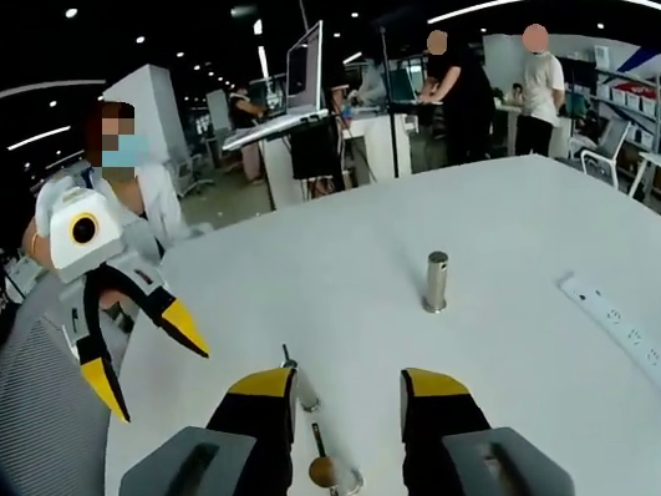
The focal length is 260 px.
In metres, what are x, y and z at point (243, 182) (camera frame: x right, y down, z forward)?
(-1.357, -1.022, 3.879)

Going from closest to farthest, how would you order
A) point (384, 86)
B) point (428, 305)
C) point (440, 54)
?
point (428, 305) < point (440, 54) < point (384, 86)

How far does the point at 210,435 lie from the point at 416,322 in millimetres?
231

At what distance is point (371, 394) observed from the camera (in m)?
0.196

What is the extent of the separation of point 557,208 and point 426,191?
290 mm

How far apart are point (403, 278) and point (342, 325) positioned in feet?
0.323

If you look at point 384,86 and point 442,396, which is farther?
point 384,86

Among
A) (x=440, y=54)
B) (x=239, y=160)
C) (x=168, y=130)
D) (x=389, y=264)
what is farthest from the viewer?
(x=239, y=160)

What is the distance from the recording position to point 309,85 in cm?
60.4

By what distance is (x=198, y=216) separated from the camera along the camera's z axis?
9.804 feet

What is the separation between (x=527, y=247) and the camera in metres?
0.308

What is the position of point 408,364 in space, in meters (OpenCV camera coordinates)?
(0.070, 0.104, 0.213)

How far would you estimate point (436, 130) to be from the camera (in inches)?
76.13

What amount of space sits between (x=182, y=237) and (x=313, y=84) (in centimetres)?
64.9

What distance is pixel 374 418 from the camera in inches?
6.95

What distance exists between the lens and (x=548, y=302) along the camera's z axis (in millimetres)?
221

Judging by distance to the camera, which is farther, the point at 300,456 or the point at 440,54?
the point at 440,54

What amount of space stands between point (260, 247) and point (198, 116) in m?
4.793

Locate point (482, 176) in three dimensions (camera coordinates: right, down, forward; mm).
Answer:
(369, -177, 552)

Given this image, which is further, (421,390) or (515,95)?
(515,95)

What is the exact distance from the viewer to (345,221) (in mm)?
463

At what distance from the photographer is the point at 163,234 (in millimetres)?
747

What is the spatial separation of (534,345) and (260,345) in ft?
0.928
